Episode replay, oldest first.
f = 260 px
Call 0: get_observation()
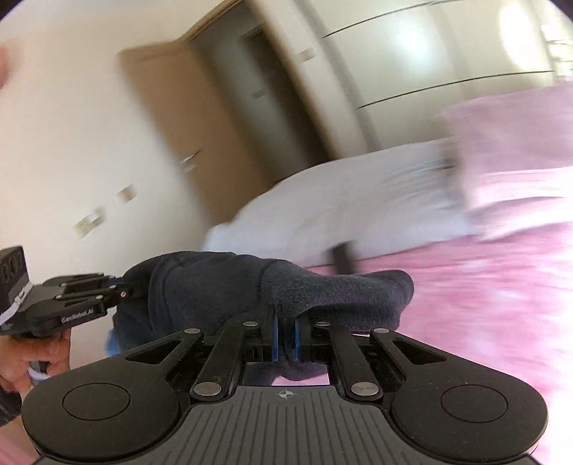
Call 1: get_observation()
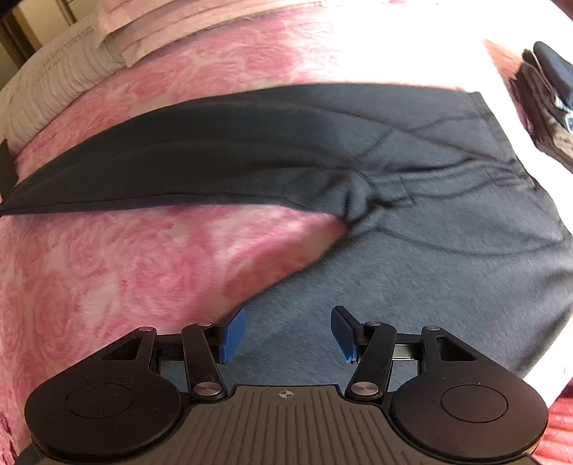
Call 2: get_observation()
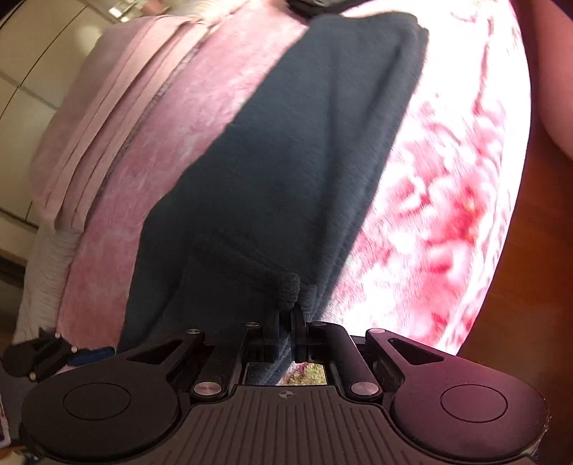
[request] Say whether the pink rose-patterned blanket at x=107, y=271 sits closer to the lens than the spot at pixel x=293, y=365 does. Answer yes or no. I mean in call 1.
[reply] no
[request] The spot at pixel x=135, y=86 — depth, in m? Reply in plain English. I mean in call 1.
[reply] I'd estimate 0.34 meters.
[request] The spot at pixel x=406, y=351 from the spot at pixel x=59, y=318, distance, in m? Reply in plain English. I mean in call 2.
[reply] My estimate is 0.97 meters.
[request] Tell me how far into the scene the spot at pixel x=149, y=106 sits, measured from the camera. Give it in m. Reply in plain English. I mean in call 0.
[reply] The camera is 1.63 meters from the spot at pixel x=149, y=106.
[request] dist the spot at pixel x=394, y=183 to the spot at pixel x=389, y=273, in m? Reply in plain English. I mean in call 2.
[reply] I'd say 0.07 meters.
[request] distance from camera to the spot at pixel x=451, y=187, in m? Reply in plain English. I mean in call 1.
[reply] It's about 0.21 meters away.
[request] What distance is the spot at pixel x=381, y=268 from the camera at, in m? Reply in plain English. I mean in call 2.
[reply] The depth is 0.19 meters.
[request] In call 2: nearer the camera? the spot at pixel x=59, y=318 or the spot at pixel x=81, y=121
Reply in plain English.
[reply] The spot at pixel x=81, y=121, it seems.
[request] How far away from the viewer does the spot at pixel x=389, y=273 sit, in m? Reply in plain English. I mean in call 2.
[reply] Depth: 0.18 meters.
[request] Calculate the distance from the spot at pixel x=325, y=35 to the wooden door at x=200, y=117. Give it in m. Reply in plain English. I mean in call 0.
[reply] roughly 1.24 meters
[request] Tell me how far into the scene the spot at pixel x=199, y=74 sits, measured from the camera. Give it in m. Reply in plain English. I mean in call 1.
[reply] It's about 0.33 meters away.
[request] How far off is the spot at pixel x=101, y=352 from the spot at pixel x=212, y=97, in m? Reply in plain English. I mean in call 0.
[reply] Straight line: 2.27 meters.
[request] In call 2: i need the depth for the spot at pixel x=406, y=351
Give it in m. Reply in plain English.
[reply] 0.07 meters from the camera.
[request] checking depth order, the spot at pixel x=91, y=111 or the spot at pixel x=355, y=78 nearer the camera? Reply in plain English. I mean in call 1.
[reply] the spot at pixel x=355, y=78
